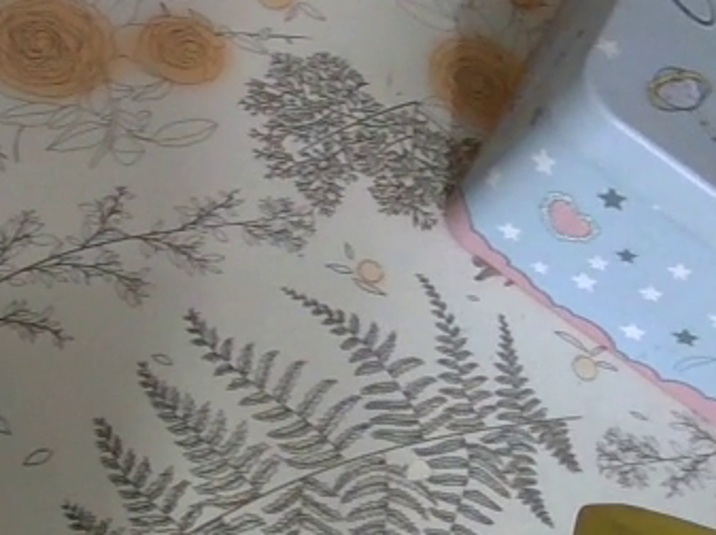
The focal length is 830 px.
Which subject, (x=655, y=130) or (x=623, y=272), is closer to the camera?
(x=655, y=130)

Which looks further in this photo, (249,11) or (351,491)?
(249,11)

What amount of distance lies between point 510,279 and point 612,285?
0.032 meters

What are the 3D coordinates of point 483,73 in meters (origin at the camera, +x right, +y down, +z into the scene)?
(0.044, -0.069, 0.298)

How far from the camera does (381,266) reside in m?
0.248

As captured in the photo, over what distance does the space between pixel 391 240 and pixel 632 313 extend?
7.2cm

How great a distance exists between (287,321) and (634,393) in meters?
0.113

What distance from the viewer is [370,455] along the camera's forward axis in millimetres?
222

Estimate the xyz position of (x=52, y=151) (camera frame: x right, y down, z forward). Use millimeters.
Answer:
(-85, -32, 221)

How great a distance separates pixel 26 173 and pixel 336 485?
11.7 centimetres

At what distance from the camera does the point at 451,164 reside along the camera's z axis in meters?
0.274

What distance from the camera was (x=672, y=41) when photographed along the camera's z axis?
21.9 centimetres

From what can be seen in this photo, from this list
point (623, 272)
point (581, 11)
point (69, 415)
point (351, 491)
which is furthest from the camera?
point (581, 11)

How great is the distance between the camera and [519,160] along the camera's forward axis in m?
0.227

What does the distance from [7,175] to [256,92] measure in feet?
0.266

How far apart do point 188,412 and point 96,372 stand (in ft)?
0.082

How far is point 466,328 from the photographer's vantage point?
25.0cm

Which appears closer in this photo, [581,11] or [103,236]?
[103,236]

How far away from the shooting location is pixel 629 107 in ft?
0.663

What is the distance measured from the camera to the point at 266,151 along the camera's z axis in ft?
0.816

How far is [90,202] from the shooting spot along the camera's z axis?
219 millimetres

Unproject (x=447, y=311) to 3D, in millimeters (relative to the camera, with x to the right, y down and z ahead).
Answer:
(26, 13, 250)

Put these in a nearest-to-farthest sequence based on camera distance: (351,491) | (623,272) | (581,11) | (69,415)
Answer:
(69,415) < (351,491) < (623,272) < (581,11)
